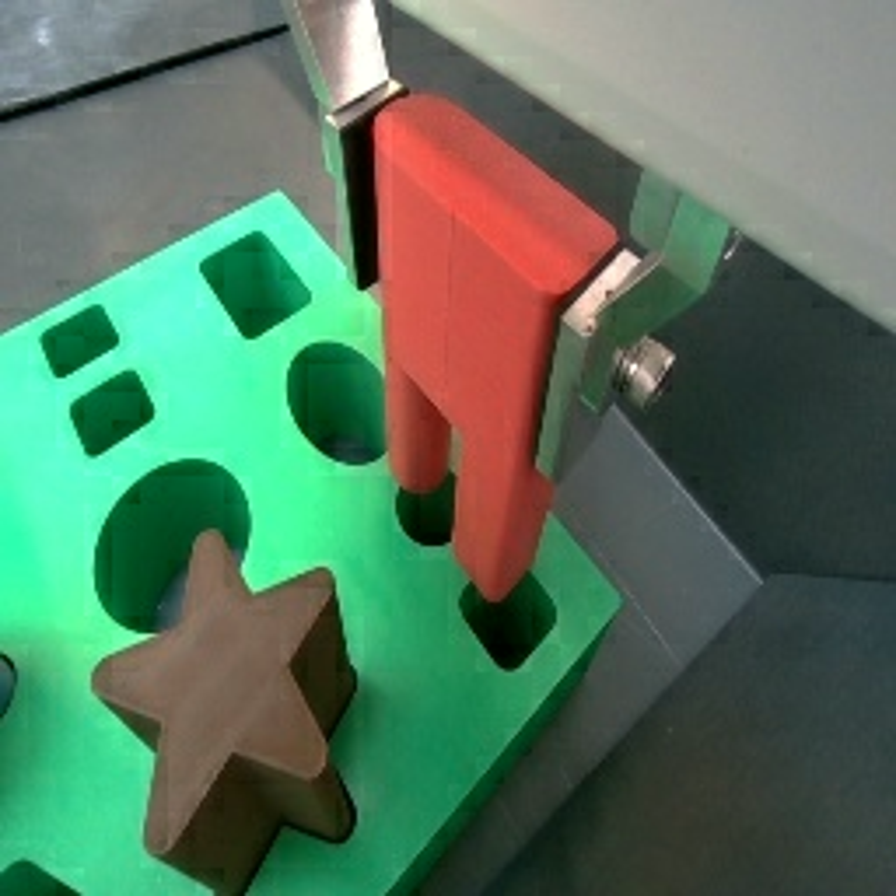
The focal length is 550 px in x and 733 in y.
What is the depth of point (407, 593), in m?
0.183
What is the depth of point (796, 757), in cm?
15.8
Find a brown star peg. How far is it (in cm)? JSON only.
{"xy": [239, 701], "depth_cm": 11.5}
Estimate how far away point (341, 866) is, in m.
0.145
